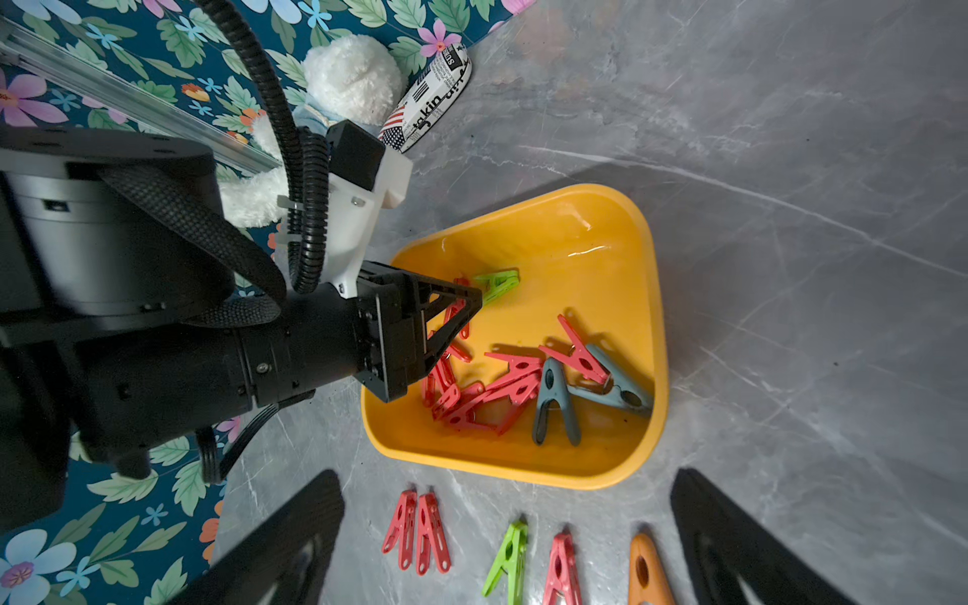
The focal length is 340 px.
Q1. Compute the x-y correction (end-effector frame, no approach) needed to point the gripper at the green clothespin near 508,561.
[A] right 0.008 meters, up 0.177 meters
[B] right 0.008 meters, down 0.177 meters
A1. B

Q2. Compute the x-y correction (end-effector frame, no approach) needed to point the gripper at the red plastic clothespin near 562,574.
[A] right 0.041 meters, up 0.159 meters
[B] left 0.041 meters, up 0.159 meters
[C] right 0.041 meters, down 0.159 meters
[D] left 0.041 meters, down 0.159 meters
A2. C

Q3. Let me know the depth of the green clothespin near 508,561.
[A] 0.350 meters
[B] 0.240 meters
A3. B

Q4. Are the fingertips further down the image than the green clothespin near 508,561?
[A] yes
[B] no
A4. B

